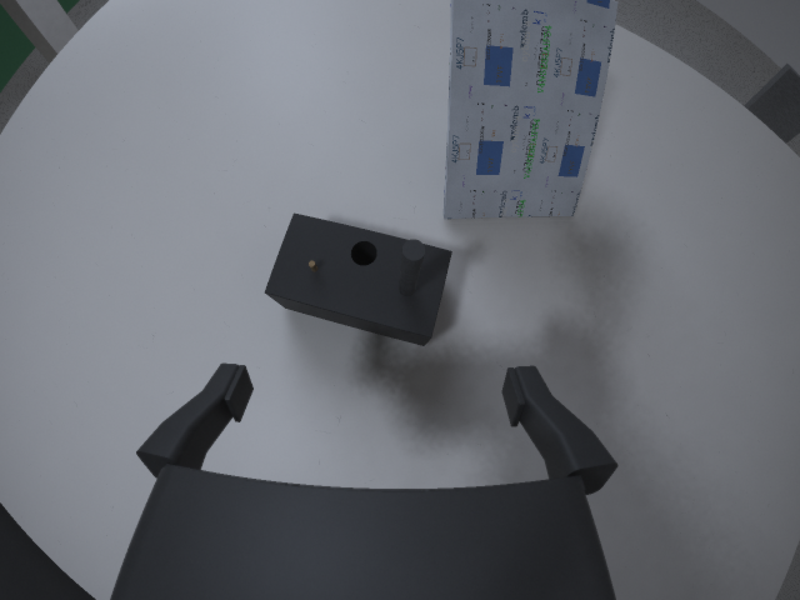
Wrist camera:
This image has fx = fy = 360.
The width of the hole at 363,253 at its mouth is 17 mm.
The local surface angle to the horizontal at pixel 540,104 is 59°.
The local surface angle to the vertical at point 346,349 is 90°.
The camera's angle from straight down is 13°.
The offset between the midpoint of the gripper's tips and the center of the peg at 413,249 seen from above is 59 mm.
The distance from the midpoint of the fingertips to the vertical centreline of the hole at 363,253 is 81 mm.
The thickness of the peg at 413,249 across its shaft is 10 mm.
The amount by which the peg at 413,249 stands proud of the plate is 66 mm.
